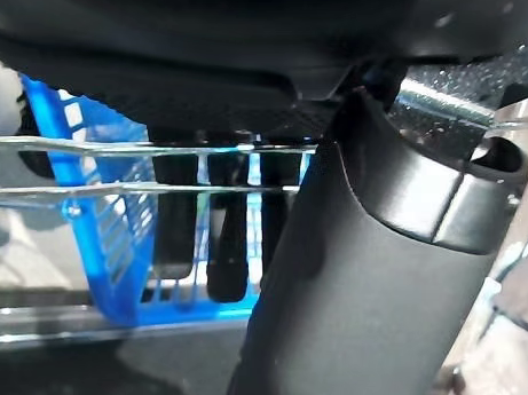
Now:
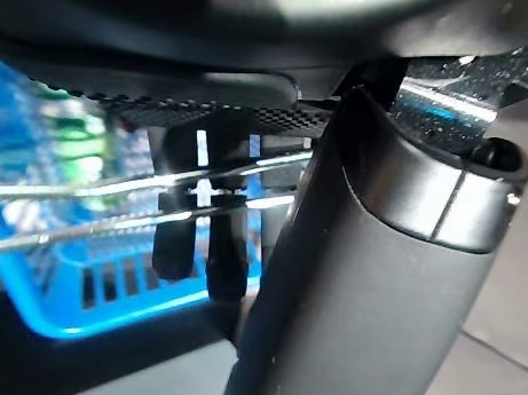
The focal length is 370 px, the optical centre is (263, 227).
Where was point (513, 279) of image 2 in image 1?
out of view
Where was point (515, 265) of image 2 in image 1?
out of view
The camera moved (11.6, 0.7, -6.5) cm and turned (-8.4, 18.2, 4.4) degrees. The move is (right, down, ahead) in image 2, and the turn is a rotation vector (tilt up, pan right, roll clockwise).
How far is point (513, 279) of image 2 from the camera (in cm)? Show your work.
In image 1: out of view, so can't triangulate
Depth ≈ 67.2 cm
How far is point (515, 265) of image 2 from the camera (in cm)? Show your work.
In image 1: out of view, so can't triangulate
Depth ≈ 67.3 cm
